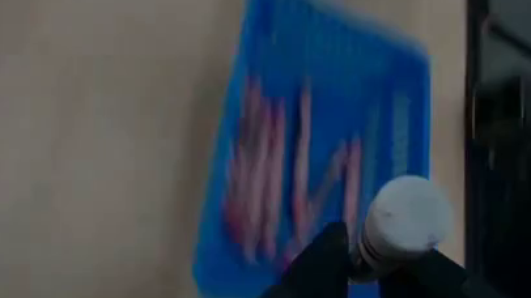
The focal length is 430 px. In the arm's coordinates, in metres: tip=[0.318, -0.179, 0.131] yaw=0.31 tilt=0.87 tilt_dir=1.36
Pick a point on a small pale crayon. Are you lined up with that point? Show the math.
Small pale crayon: pixel (406, 220)
Where the gripper would land if lowered straight down: (214, 287)
Gap right in the picture ≈ -0.016 m (measured parallel to the ground, though from here the point appears right of the landing spot)
Gap up in the picture ≈ -0.004 m
Picture right, in the arm's axes = (cos(yaw), sin(yaw)) = (cos(0.31), sin(0.31)) = (0.952, 0.305)
Picture up, in the arm's axes = (-sin(yaw), cos(yaw)) = (-0.305, 0.952)
Move = gap right × picture right + gap up × picture up = -0.016 × (0.952, 0.305) + (-0.004) × (-0.305, 0.952) = (-0.014, -0.009) m
Target = tip + move = (0.318, -0.179) + (-0.014, -0.009) = (0.304, -0.188) m
Length of the move = √((-0.014)² + (-0.009)²) = 0.017 m
Lined up (within 0.02 m)? 0.017 < 0.02, so yes
